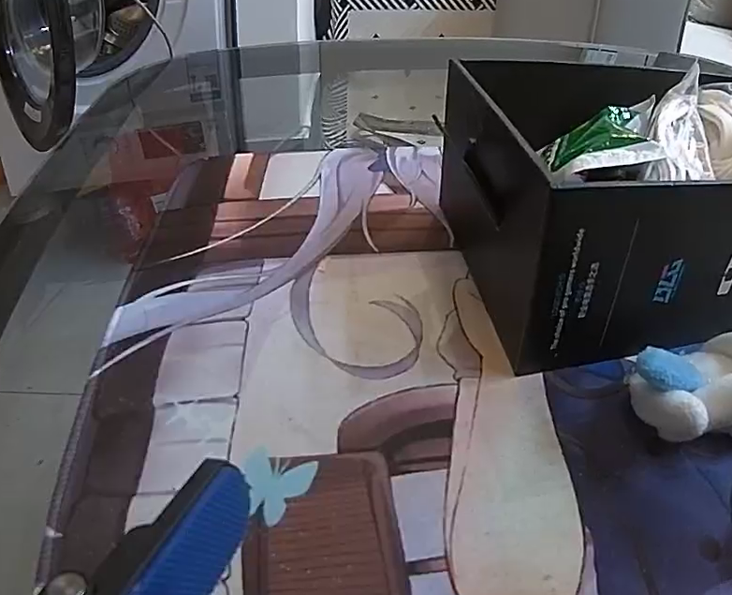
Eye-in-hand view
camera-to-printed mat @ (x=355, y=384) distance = 7.6 inches
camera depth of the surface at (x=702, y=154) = 7.4 inches
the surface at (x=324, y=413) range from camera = 7.2 inches
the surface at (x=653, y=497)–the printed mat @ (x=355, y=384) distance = 4.1 inches
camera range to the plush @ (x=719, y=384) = 5.7 inches
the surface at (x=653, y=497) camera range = 5.9 inches
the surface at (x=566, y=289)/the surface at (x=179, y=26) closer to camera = The surface at (x=566, y=289)
